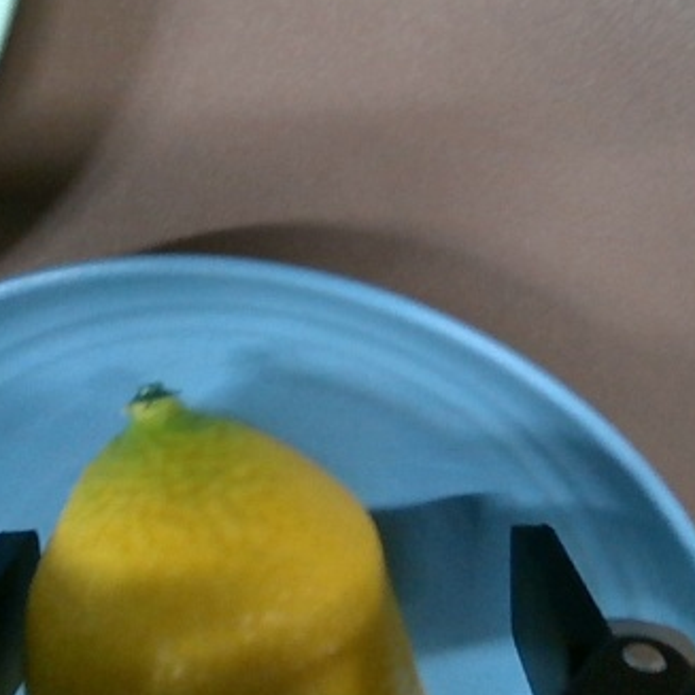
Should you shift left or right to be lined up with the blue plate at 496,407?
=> Right, as far as I can tell.
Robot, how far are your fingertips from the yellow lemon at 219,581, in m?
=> Looks like 0.050 m.
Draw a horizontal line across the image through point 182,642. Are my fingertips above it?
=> Yes.
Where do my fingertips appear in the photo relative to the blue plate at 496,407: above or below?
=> The fingertips appear below the blue plate at 496,407 in the photo.
